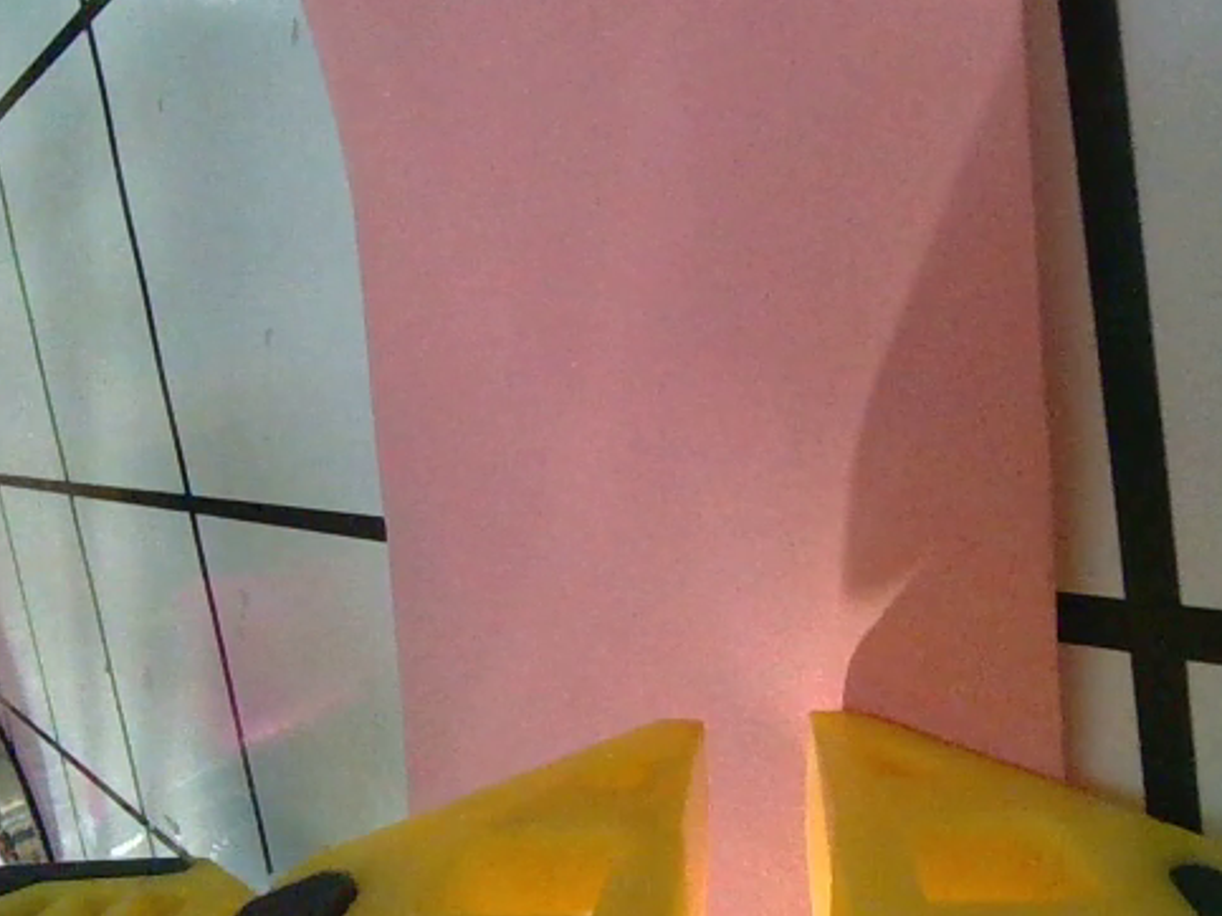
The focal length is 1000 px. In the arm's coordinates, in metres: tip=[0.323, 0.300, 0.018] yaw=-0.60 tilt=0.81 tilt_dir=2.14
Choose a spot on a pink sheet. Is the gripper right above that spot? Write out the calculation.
Pink sheet: pixel (674, 61)
Where the gripper would land: (795, 746)
Gap right in the picture ≈ -0.011 m
Gap up in the picture ≈ 0.064 m
Picture right, in the arm's axes = (cos(yaw), sin(yaw)) = (cos(-0.60), sin(-0.60)) = (0.825, -0.565)
Picture up, in the arm's axes = (-sin(yaw), cos(yaw)) = (0.565, 0.825)
Move = gap right · picture right + gap up · picture up = -0.011 · (0.825, -0.565) + 0.064 · (0.565, 0.825) = (0.027, 0.059) m
Target = tip + move = (0.323, 0.300) + (0.027, 0.059) = (0.350, 0.359) m
Distance to move = √(0.027² + 0.059²) = 0.065 m
Lined up (within 0.02 m)? 0.065 ≥ 0.02, so no
